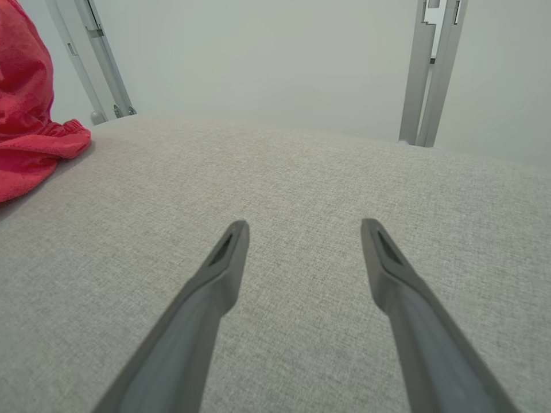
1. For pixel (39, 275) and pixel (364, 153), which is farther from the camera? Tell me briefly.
pixel (364, 153)
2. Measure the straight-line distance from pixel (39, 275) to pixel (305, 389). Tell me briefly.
Close to 20.7 cm.
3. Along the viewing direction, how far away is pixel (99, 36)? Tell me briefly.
Somewhere near 98.2 cm.
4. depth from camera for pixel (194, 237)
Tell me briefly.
21.8 cm, roughly.
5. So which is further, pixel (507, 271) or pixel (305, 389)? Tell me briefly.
Pixel (507, 271) is farther.
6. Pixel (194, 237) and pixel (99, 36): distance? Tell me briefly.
About 111.4 cm, straight-line.
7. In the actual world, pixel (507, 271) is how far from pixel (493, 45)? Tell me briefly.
Estimated: 47.3 cm.
